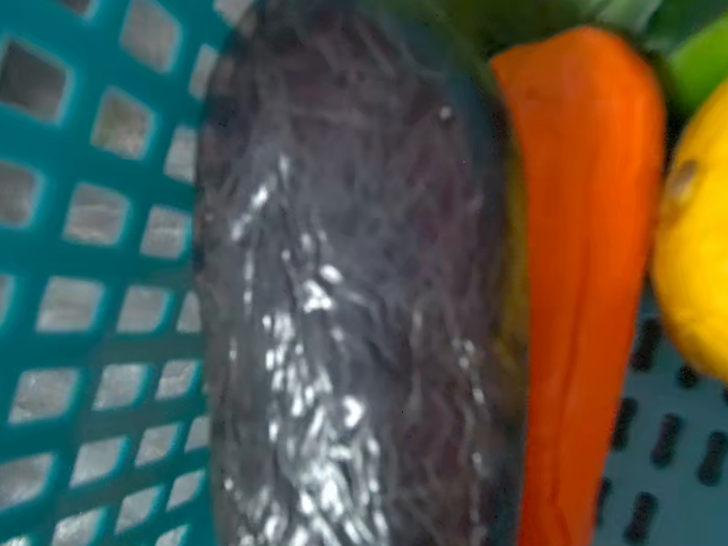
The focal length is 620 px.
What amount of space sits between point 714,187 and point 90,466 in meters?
0.088

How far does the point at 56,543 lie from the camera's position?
8.3 cm

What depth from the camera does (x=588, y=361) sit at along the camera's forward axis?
84mm

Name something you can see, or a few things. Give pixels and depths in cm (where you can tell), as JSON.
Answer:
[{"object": "orange carrot", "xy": [581, 321], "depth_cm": 8.3}, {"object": "glossy dark aubergine", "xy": [350, 370]}]

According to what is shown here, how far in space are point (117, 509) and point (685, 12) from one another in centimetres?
10.9

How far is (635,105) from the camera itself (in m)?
0.085

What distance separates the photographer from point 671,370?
11.6 cm

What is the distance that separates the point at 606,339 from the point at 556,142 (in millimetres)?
26

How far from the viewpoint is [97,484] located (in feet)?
0.281

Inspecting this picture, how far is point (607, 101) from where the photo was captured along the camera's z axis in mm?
85

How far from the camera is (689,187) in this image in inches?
3.16

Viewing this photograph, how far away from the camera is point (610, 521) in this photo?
117 mm

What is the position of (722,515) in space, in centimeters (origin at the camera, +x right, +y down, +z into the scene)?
(6.6, 4.2, 11.6)

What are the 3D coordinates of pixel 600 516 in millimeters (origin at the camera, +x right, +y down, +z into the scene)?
(44, 43, 118)

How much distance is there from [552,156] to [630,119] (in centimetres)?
1.1
